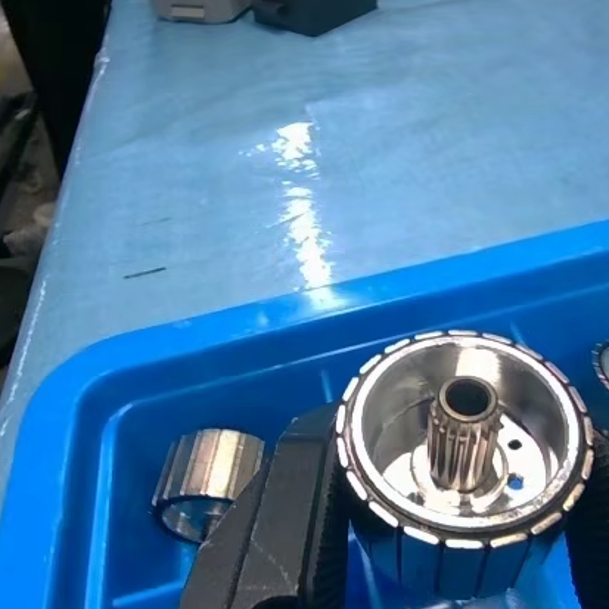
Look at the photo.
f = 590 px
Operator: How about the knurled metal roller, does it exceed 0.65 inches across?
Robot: Yes
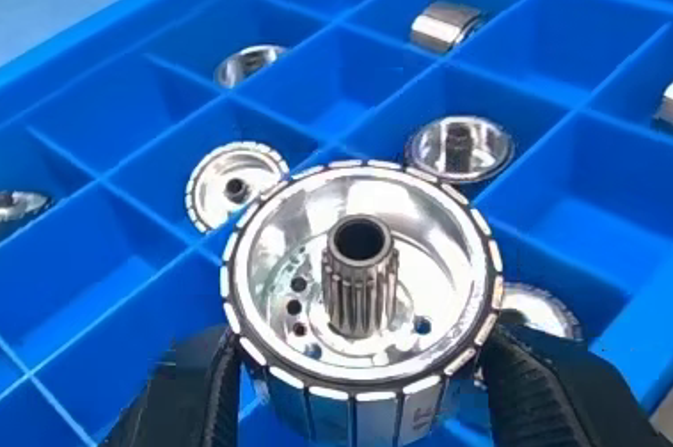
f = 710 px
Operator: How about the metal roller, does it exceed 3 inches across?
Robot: No
